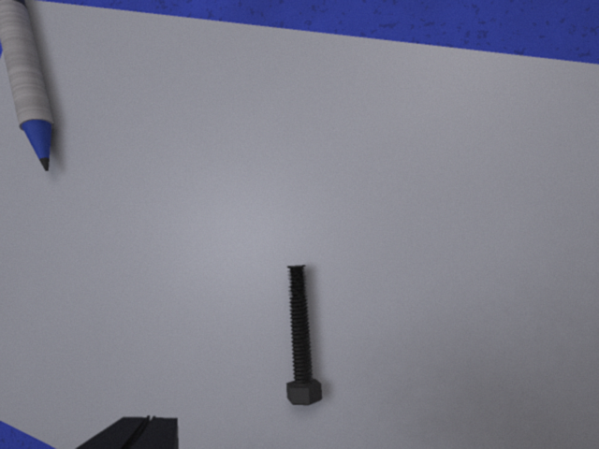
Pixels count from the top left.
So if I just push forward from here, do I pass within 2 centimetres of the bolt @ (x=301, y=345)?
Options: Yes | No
No
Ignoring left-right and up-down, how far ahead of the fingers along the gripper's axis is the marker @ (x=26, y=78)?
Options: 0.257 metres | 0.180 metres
0.180 metres
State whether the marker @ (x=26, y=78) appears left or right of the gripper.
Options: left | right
left
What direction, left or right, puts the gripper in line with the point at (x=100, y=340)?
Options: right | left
left
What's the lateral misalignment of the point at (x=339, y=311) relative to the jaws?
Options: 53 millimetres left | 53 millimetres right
53 millimetres right
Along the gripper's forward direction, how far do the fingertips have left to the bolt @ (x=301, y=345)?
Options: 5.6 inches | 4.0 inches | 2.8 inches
4.0 inches
